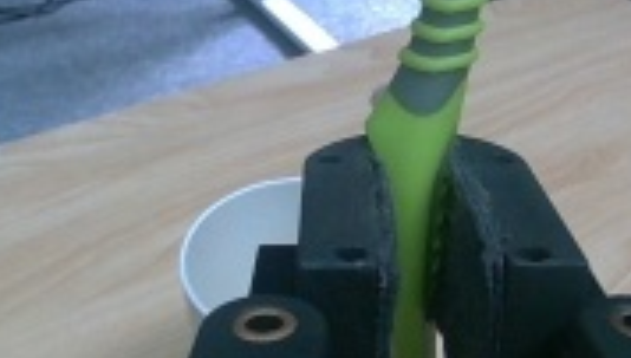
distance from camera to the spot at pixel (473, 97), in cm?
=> 49.4 centimetres.
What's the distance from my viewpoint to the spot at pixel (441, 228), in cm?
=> 10.4 centimetres.
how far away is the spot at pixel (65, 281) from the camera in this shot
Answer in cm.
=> 36.2 centimetres.
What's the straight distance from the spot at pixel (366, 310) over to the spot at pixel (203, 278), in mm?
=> 176 millimetres.
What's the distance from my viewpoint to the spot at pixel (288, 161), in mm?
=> 438 millimetres.
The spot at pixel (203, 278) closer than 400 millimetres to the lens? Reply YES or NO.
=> YES.
